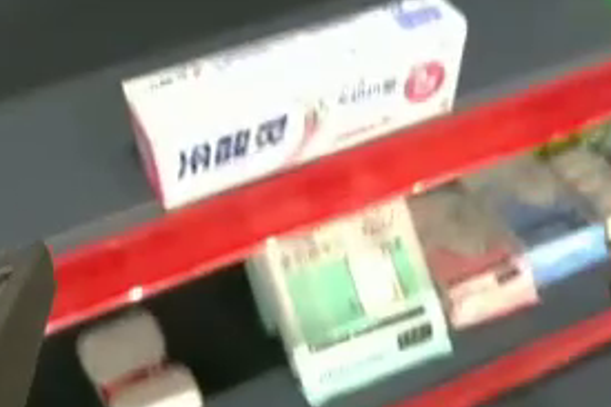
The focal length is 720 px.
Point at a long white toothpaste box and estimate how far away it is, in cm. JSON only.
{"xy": [263, 107], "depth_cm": 37.6}
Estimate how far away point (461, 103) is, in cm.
44.8
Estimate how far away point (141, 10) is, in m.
0.52
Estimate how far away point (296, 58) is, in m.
0.38
